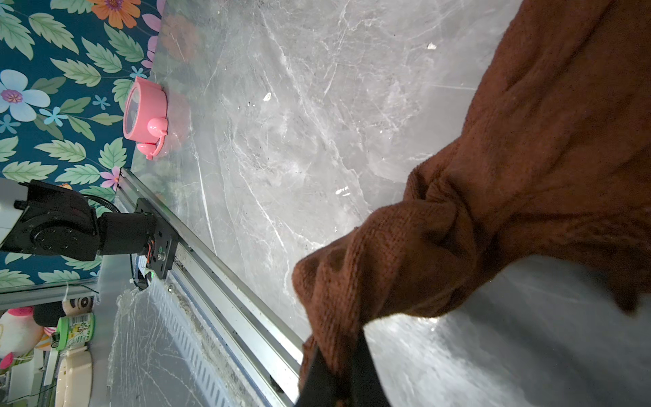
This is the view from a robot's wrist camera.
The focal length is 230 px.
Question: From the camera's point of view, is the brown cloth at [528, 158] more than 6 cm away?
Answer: Yes

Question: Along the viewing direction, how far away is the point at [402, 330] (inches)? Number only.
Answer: 5.8

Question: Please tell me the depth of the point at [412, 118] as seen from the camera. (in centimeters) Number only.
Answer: 15.5

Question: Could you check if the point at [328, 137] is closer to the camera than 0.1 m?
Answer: No

